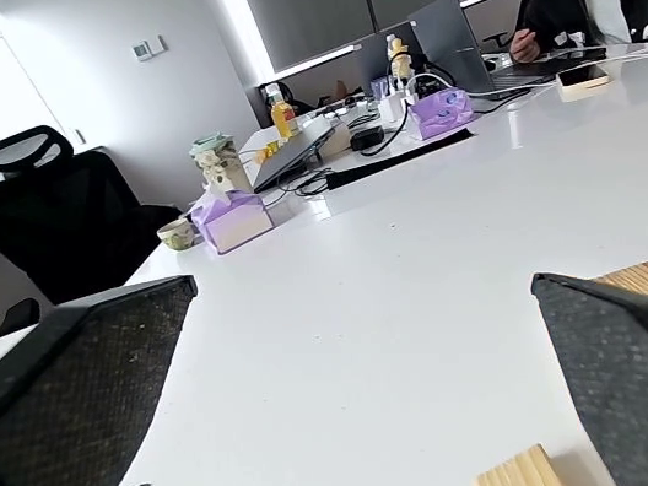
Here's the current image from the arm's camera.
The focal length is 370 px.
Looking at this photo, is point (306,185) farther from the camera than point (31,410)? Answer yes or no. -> Yes.
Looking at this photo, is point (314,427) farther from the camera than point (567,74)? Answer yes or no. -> No.
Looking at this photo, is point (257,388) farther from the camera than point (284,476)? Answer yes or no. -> Yes.
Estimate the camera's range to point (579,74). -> 74.2cm.
